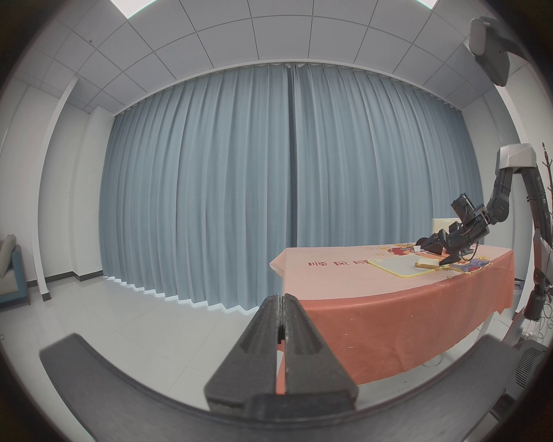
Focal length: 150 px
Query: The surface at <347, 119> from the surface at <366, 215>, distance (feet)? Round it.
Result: 3
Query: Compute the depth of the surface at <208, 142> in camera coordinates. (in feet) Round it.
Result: 4
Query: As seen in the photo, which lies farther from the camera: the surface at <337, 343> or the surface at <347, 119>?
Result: surface at <347, 119>
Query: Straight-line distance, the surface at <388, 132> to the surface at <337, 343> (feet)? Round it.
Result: 6
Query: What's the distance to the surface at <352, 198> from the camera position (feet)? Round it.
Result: 4
